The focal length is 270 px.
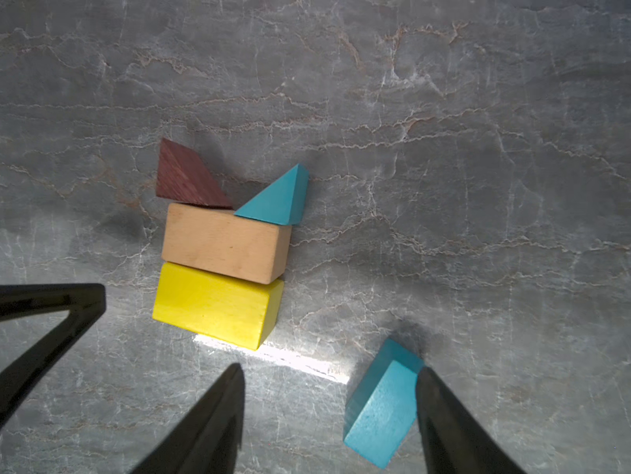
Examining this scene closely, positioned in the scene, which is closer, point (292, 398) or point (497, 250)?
point (497, 250)

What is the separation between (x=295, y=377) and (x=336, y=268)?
7.0cm

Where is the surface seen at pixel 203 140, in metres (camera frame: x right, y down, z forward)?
(-0.070, -0.057, 0.171)

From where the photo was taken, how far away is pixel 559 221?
14.3cm

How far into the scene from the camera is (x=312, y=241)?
0.537 ft

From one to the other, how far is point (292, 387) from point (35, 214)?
206mm

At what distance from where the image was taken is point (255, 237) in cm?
13.8

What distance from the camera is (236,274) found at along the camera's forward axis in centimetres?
14.0

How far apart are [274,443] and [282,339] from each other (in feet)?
0.207

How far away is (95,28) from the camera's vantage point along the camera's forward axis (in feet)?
0.583

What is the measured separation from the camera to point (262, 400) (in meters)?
0.173

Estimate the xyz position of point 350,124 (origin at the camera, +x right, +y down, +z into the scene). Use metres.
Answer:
(0.021, -0.063, 0.157)

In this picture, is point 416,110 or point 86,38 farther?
point 86,38

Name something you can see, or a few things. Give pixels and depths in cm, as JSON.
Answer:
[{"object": "yellow bar", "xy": [215, 303], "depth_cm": 14.1}, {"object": "maroon triangle", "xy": [188, 181], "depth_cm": 14.2}, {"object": "tan bar", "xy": [225, 244], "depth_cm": 14.0}]

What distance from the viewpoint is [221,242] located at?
0.461ft

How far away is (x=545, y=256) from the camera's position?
145mm

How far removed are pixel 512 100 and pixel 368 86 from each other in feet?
0.265
